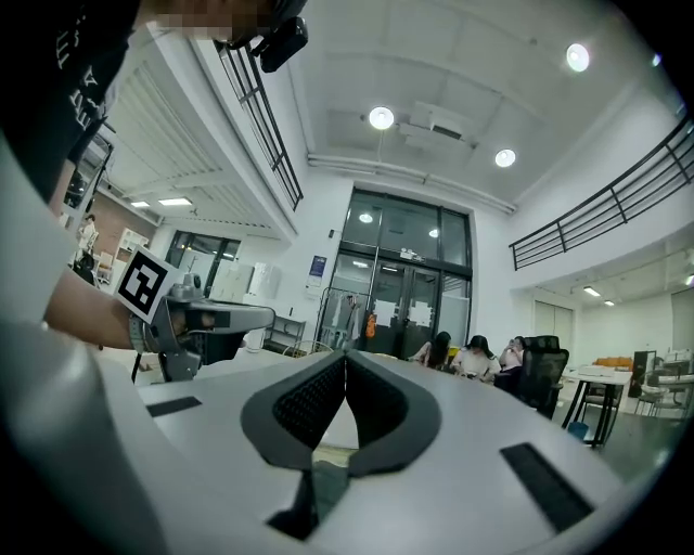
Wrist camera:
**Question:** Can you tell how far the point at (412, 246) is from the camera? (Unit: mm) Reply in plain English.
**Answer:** Relative to the camera, the point at (412, 246) sits at a depth of 3812 millimeters.

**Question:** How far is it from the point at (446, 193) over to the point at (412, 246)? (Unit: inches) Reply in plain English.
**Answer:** The Euclidean distance from the point at (446, 193) to the point at (412, 246) measures 72.3 inches.

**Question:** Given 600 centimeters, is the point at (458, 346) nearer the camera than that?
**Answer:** Yes.

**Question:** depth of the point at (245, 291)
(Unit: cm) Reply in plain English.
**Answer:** From where the picture was taken, the point at (245, 291) is about 284.2 centimeters away.

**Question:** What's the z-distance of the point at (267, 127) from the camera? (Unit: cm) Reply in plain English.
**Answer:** The depth of the point at (267, 127) is 186.6 centimeters.

